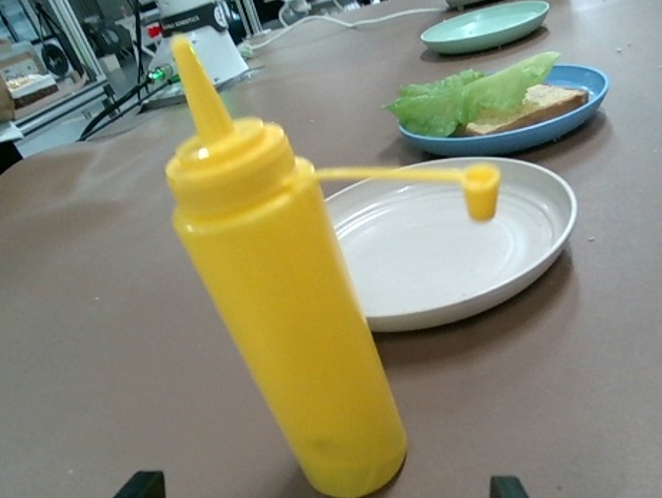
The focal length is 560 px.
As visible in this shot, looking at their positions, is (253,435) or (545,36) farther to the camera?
(545,36)

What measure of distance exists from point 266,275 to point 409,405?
128 millimetres

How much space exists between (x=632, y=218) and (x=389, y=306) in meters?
0.17

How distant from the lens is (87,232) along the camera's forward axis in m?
0.62

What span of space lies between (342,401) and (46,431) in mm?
225

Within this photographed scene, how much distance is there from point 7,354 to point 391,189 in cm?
32.1

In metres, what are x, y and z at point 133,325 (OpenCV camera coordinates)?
(-0.143, 0.056, 0.411)

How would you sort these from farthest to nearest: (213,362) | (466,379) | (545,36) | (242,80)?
(242,80), (545,36), (213,362), (466,379)

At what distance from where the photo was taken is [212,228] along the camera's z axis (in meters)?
0.16

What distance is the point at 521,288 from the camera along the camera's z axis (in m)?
0.29

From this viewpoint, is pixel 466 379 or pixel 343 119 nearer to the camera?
pixel 466 379

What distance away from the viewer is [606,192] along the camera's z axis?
375mm

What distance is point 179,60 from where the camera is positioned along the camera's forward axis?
160mm

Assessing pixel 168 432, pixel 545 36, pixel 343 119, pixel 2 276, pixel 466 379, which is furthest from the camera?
pixel 545 36

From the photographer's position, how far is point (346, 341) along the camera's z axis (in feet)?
0.63

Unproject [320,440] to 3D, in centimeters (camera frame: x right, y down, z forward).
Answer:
(-0.4, 7.3, 20.7)

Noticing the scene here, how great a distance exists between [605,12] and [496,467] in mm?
809

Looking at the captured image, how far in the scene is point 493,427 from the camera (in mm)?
235

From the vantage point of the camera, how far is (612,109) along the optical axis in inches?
19.51

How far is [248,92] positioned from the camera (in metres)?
1.02

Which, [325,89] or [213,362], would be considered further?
[325,89]

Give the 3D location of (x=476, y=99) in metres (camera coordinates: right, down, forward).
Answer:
(0.135, -0.138, 0.512)

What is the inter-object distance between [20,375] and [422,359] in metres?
0.29
